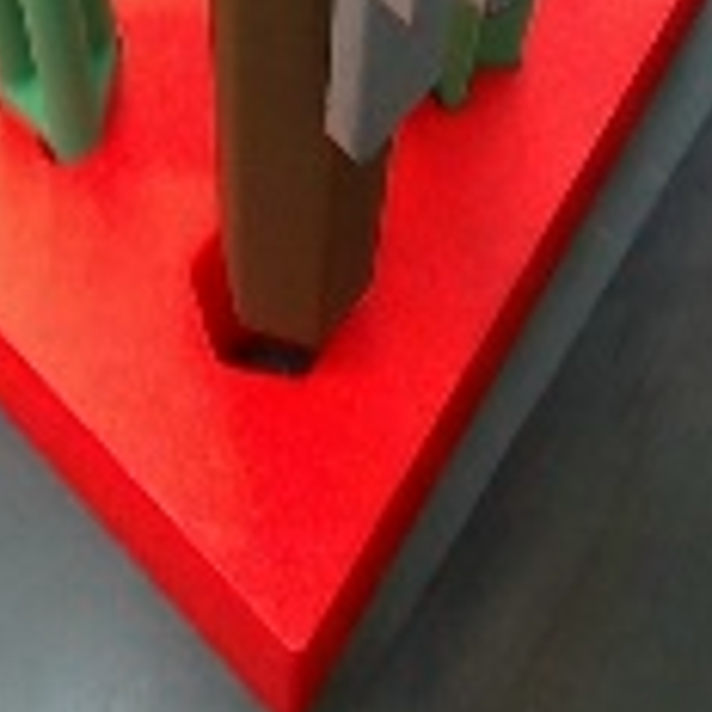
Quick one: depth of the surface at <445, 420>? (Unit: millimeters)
208 mm
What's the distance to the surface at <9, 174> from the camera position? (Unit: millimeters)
211 mm
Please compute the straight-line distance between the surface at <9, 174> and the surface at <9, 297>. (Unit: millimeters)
25 mm
